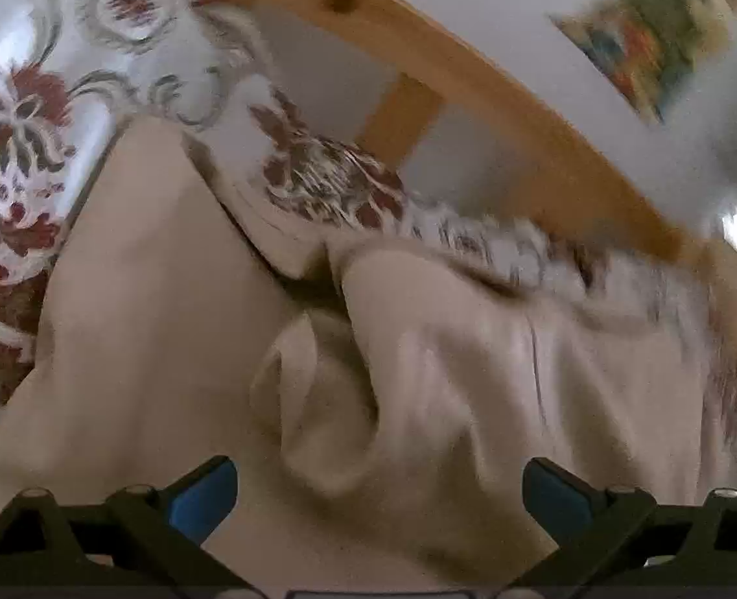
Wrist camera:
Which is further off, pixel column 301, row 518 or pixel column 223, row 345?
pixel column 223, row 345
pixel column 11, row 515 further from lens than pixel column 260, row 483
no
Please identify which of pixel column 516, row 179 and pixel column 8, row 82 is nearest the camera.
pixel column 8, row 82
Find out if pixel column 699, row 596 is farther than 23 mm from the camera
yes
